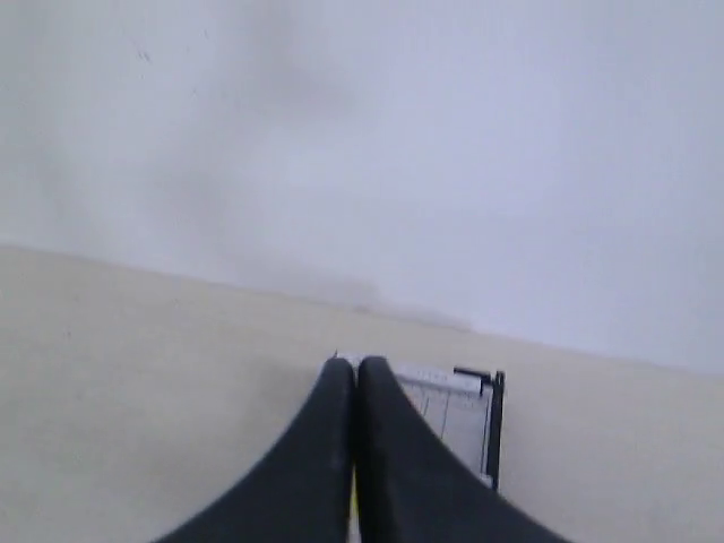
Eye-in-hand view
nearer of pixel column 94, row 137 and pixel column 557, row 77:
pixel column 557, row 77
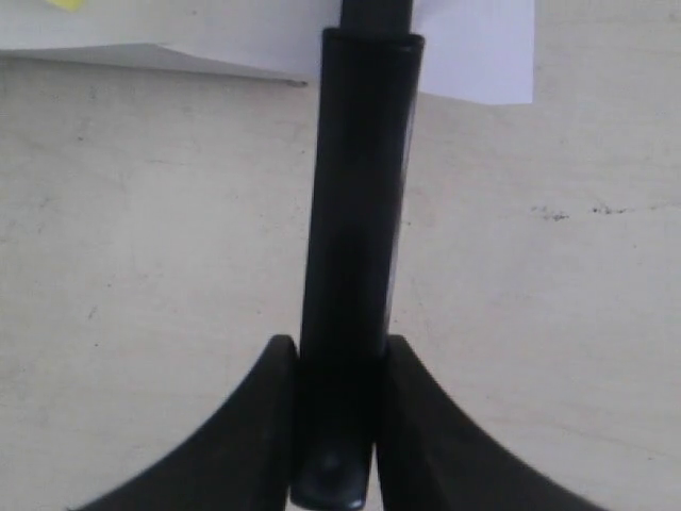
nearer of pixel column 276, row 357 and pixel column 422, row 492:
pixel column 422, row 492
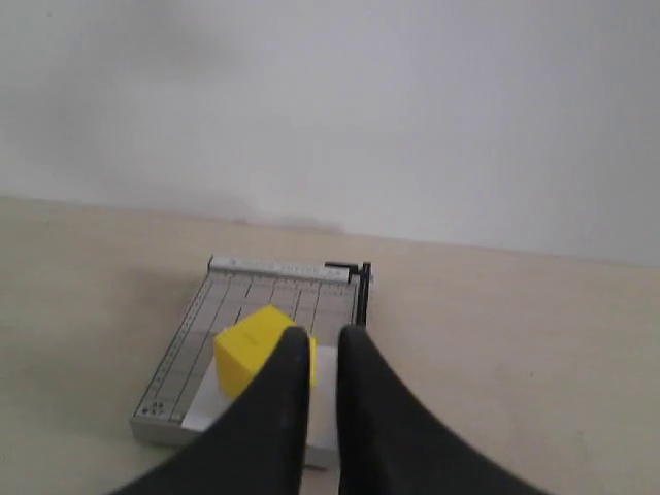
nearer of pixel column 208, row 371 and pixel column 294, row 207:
pixel column 208, row 371
